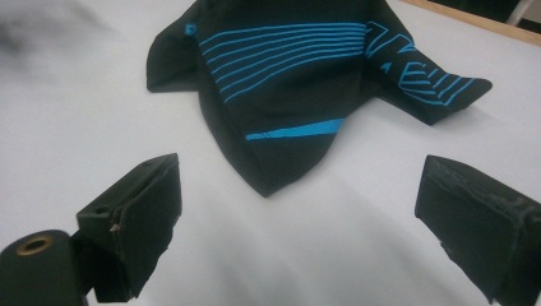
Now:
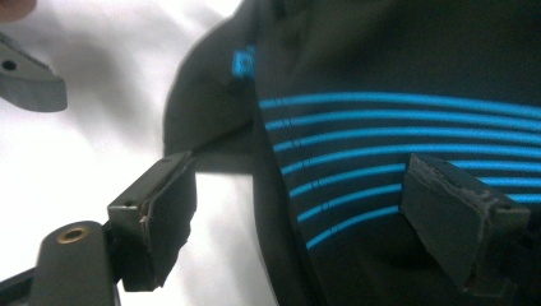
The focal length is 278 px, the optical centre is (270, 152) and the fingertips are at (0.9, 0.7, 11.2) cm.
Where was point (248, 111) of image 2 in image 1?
[194, 59]
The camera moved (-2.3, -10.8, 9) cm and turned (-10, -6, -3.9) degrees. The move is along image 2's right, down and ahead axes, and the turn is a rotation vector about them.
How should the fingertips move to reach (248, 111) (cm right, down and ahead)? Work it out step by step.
Match in image 1: (194, 59)
Lens distortion: small
With the camera's turn undone = (194, 59) rotated by (10, 6, 3.9) degrees = (228, 0)
Disparity in y = 0 - 111 = -111 px
Pixels from centre = 0 - 152 = -152 px
Depth = (focal length * move down - pixels from centre * move ahead) / disparity = (278 * (-10.8) - (-152) * 9) / (-111) = (-3002.4 - (-1368)) / (-111) = -1634.4 / (-111) = 14.7 cm
Right of the camera = (x - centre x) * depth / focal length = (248 - 270) * 14.7 / 278 = -1.2 cm
Down from the camera = (y - centre y) * depth / focal length = (111 - 152) * 14.7 / 278 = -2.2 cm
From the fingertips = (right, down, depth) - fingertips = (-1.2, -2.2, 14.7) - (0.9, 0.7, 11.2) = (-2.1, -2.9, 3.5) cm
Between the fingers? no
